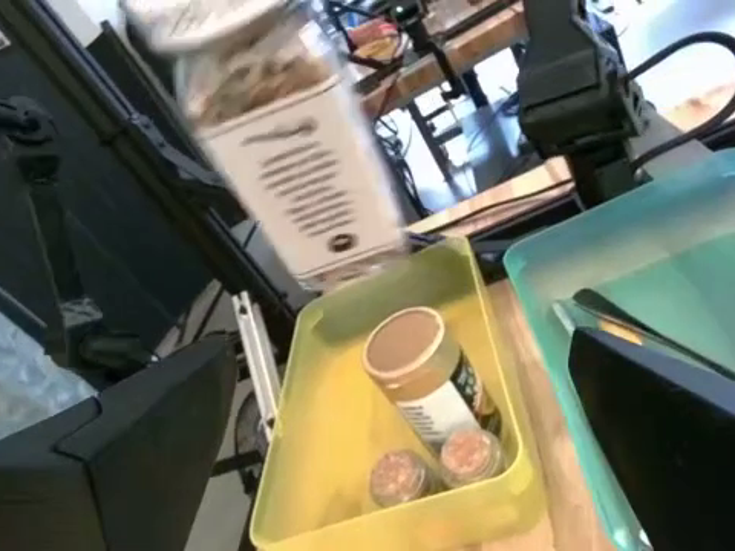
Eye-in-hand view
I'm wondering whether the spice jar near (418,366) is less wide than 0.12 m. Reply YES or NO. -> YES
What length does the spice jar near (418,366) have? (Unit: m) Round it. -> 0.08
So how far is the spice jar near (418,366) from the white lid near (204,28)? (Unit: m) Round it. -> 0.22
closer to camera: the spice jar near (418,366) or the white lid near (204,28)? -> white lid
